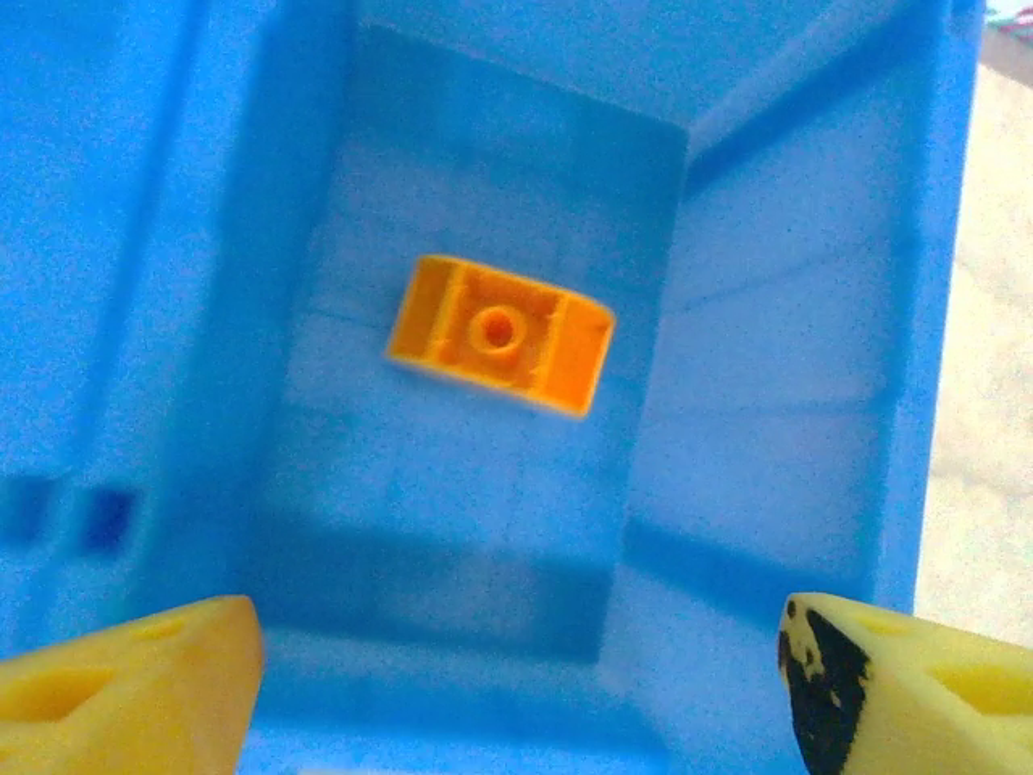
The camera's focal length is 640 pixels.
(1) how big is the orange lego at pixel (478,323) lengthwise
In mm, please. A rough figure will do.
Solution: approx. 63mm
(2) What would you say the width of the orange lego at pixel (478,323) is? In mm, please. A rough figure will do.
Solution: approx. 33mm
